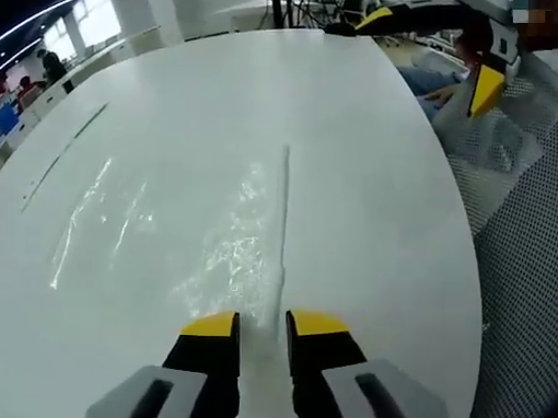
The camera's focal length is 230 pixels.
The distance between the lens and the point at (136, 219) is 0.177 metres.
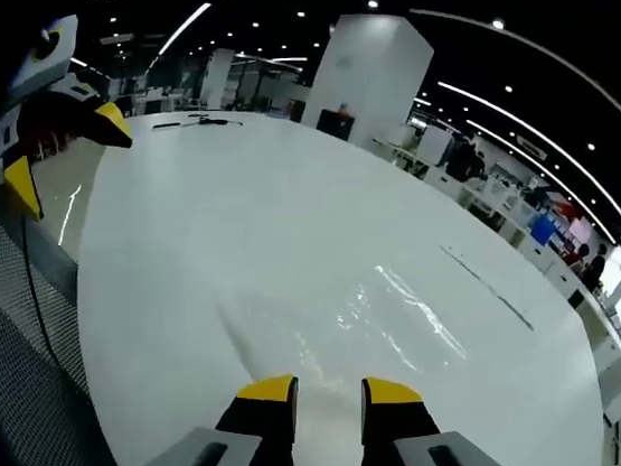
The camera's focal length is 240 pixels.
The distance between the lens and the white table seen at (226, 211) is 0.342 metres.
